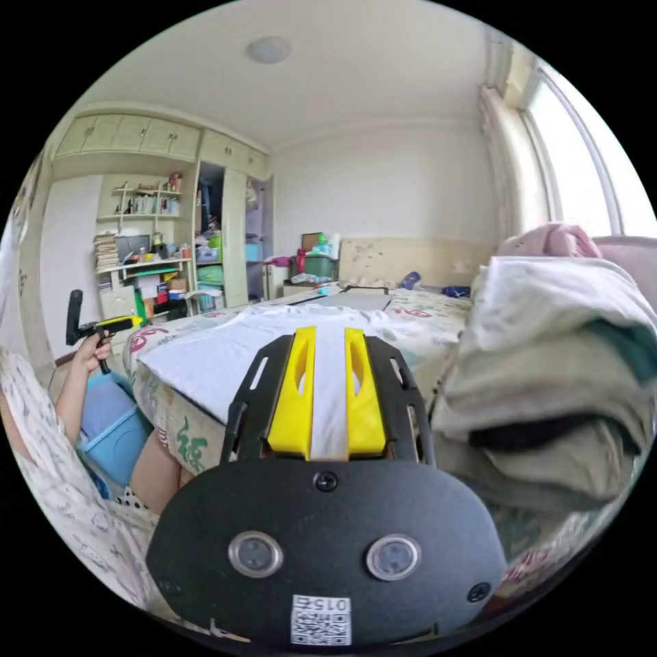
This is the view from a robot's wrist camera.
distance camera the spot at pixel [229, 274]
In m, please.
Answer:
~2.616 metres
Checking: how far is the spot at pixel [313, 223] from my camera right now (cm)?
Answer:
~261.5 centimetres
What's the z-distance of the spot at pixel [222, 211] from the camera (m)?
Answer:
~2.224 metres
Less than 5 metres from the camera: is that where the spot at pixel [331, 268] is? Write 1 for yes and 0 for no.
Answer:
1
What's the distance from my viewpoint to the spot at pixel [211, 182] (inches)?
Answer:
~79.0 inches
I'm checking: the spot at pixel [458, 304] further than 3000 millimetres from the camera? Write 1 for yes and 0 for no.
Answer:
0
